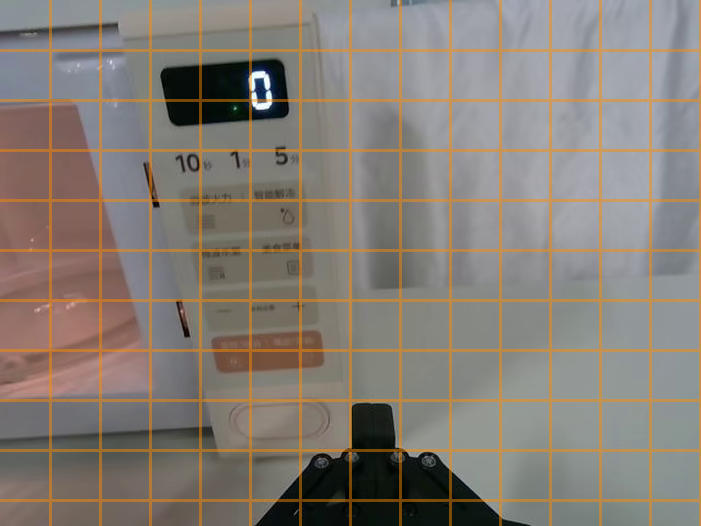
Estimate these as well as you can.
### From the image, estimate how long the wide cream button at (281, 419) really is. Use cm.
Somewhere around 6 centimetres.

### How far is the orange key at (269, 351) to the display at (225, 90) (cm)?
It comes to 13 centimetres.

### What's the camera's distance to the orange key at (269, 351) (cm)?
It's 23 centimetres away.

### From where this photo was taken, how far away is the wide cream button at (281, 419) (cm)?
It's 25 centimetres away.

